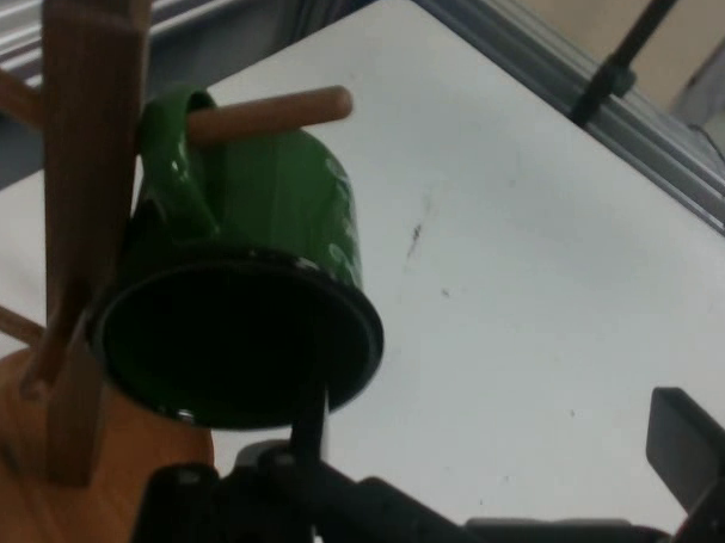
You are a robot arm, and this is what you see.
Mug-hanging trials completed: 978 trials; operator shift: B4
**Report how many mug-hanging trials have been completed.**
978 trials

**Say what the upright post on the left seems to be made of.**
Brown wood

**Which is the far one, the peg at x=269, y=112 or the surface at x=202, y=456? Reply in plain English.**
The surface at x=202, y=456.

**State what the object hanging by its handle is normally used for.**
It is normally used for holding drinks such as coffee or tea.

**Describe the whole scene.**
A green mug with a dark rim hangs by its handle from a peg on a wooden stand, with its opening facing the camera. The stand is on a white surface with a few dark marks, bordered by metal rails. Black gripper parts show along the bottom and right edges of the photo.

